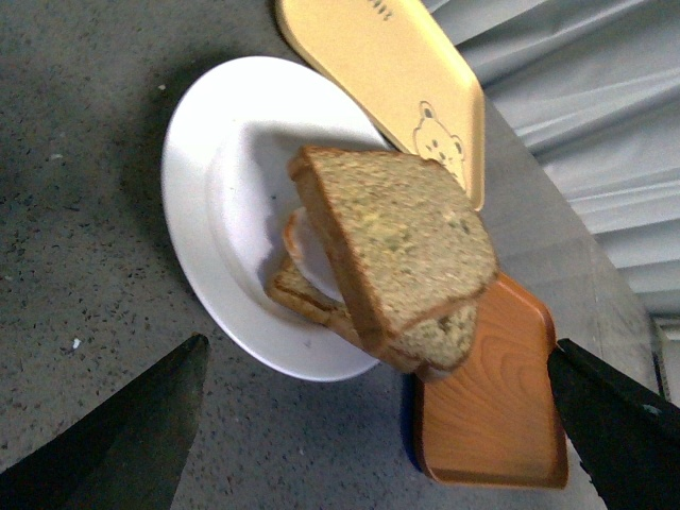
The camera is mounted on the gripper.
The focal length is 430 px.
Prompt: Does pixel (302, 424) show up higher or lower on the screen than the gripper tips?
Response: In the image, pixel (302, 424) appears lower than the gripper tips.

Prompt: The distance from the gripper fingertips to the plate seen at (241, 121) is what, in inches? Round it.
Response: 7 in away.

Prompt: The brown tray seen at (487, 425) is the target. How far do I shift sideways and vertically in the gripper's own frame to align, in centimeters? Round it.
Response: It's 13 cm to the right and 26 cm down.

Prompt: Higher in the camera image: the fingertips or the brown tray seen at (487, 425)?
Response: The fingertips are higher in the camera image.

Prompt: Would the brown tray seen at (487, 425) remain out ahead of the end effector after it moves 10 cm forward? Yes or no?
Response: Yes.

